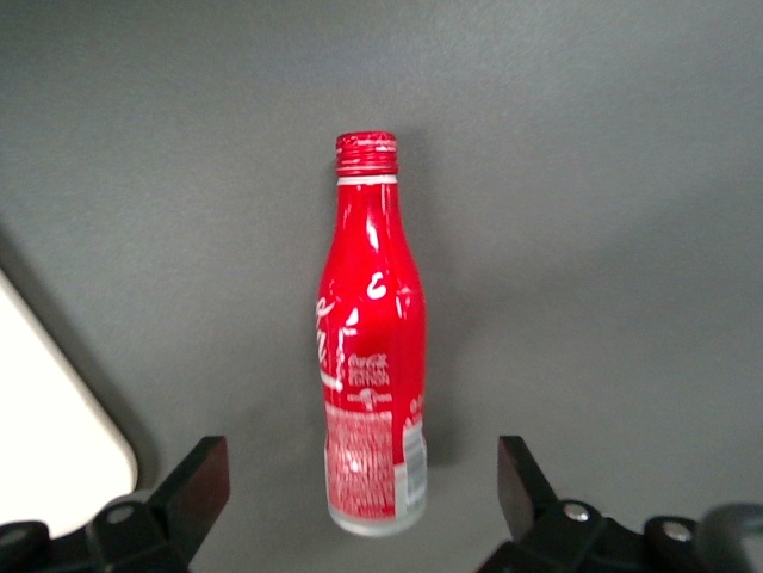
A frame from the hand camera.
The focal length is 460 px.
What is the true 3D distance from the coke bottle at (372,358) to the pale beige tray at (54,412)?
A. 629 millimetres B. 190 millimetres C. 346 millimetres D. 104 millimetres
B
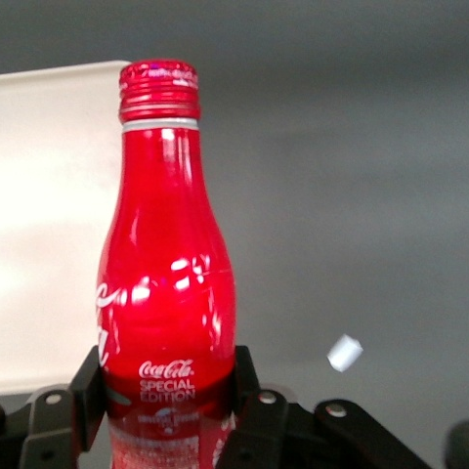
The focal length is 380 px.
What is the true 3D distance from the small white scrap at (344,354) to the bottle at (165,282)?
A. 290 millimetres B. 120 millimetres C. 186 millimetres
A
